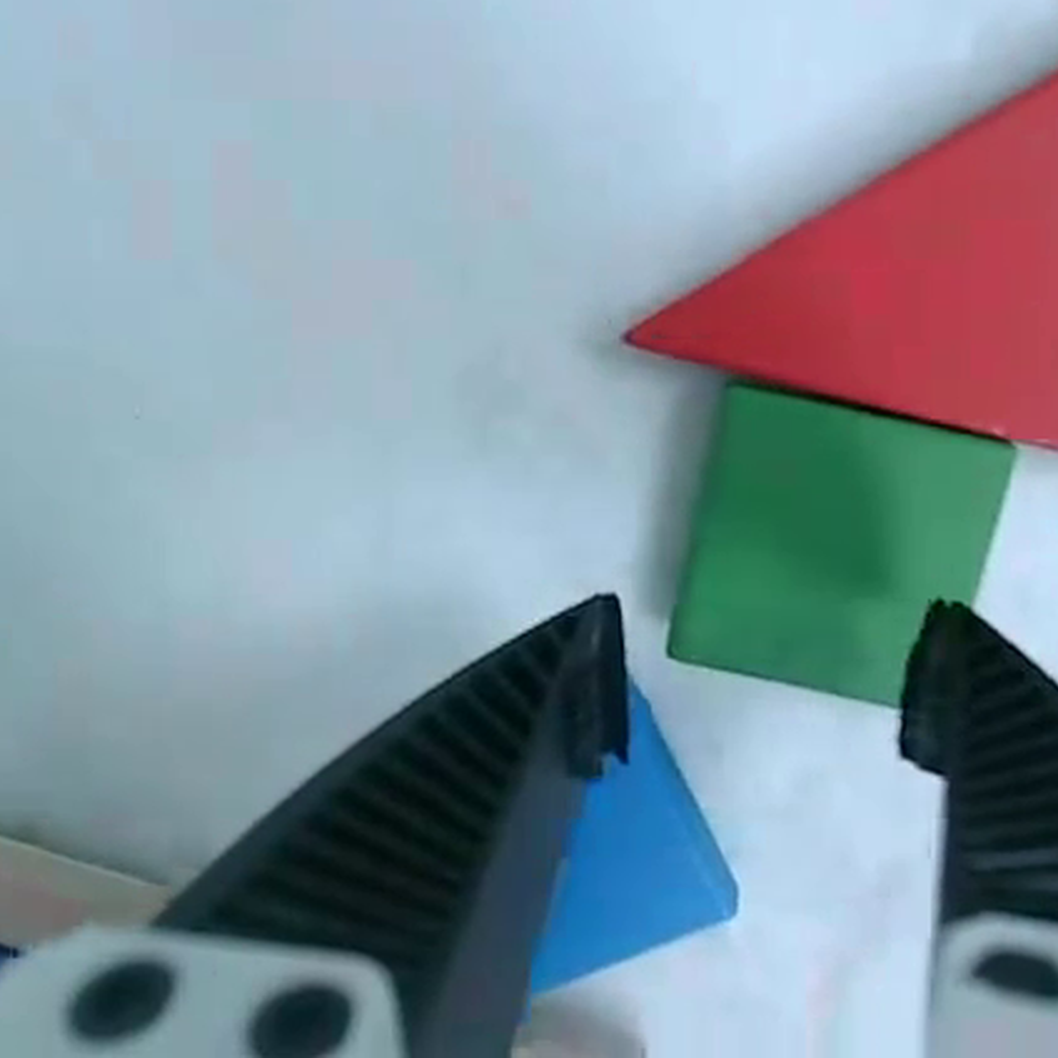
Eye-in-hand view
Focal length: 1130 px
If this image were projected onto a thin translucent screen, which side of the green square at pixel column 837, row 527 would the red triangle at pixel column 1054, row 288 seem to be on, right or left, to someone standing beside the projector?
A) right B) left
A)
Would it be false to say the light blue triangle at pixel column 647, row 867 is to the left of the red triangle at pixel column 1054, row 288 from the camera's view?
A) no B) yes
A)
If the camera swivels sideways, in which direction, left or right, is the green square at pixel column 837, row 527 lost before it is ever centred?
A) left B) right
A)
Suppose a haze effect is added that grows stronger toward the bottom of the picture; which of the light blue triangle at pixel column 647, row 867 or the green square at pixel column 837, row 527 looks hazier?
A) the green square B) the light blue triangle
B)
